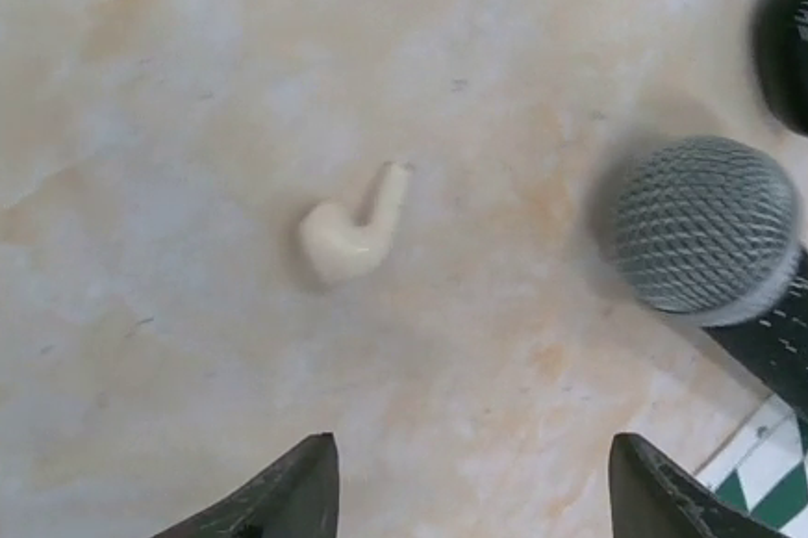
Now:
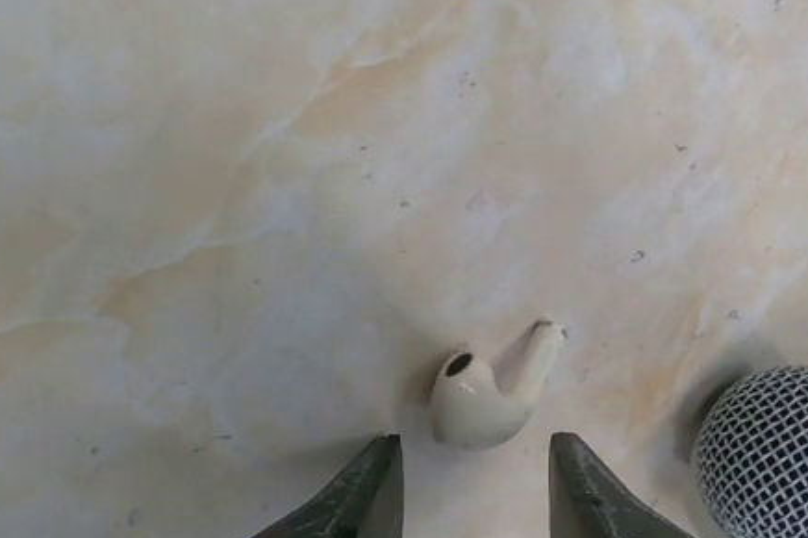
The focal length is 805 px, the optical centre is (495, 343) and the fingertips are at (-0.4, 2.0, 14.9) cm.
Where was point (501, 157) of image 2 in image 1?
[274, 35]
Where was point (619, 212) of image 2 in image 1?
[417, 51]
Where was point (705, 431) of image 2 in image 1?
[613, 231]
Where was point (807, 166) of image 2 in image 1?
out of view
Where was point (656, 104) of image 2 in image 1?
out of view
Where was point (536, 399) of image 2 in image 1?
[396, 223]
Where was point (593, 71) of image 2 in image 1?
out of view
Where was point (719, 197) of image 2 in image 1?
[518, 11]
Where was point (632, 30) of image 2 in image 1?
out of view
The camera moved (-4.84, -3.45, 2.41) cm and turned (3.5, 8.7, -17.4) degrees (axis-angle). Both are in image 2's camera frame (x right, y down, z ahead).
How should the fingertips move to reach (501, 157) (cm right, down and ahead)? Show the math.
In image 1: (274, 35)
Lens distortion: small
With the camera's turn undone = (274, 35) rotated by (-3.5, -8.7, 17.4) degrees = (245, 6)
Shift in x = 245 - 501 = -256 px
Pixels from centre = 245 - 495 = -250 px
Depth = (focal length * move right - pixels from centre * move ahead) / shift = (805 * (-4.84) - (-250) * 2.41) / (-256) = (-3896.2 - (-602.5)) / (-256) = -3293.7 / (-256) = 12.9 cm
Right of the camera = (x - centre x) * depth / focal length = (501 - 495) * 12.9 / 805 = 0.1 cm
Down from the camera = (y - centre y) * depth / focal length = (157 - 343) * 12.9 / 805 = -3.0 cm
Offset = (right, down, depth) - fingertips = (0.1, -3.0, 12.9) - (-0.4, 2.0, 14.9) = (0.5, -5.0, -2.0) cm
Would closing now pinch that exact spot? no
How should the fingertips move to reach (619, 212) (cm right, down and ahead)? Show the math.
In image 1: (417, 51)
Lens distortion: small
With the camera's turn undone = (417, 51) rotated by (-3.5, -8.7, 17.4) degrees = (380, 72)
Shift in x = 380 - 619 = -239 px
Pixels from centre = 380 - 495 = -115 px
Depth = (focal length * move right - pixels from centre * move ahead) / shift = (805 * (-4.84) - (-115) * 2.41) / (-239) = (-3896.2 - (-277.15)) / (-239) = -3619.05 / (-239) = 15.1 cm
Right of the camera = (x - centre x) * depth / focal length = (619 - 495) * 15.1 / 805 = 2.3 cm
Down from the camera = (y - centre y) * depth / focal length = (212 - 343) * 15.1 / 805 = -2.5 cm
Offset = (right, down, depth) - fingertips = (2.3, -2.5, 15.1) - (-0.4, 2.0, 14.9) = (2.7, -4.5, 0.2) cm
Would closing now pinch that exact spot? no
